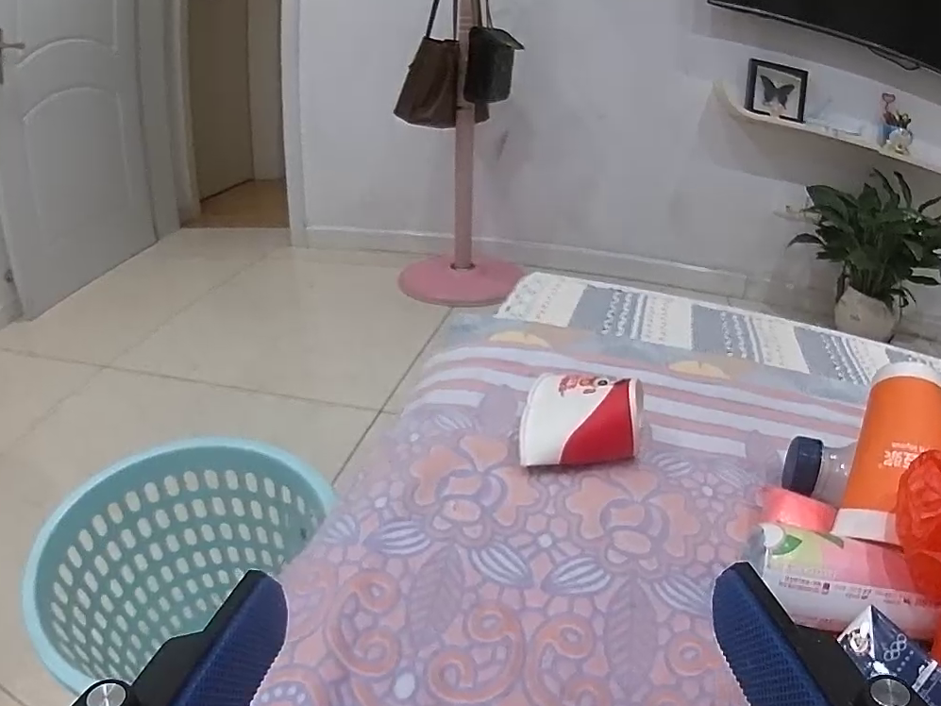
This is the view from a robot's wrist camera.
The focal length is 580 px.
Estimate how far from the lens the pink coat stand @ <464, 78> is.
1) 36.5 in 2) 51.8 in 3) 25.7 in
2)
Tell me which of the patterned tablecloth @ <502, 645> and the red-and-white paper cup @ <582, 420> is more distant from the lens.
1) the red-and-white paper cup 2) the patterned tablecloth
1)
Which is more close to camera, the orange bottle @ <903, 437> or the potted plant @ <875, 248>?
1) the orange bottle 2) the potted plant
1)
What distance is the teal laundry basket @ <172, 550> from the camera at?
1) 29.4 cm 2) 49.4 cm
2)
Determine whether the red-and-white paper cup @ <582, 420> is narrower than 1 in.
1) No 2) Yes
1)
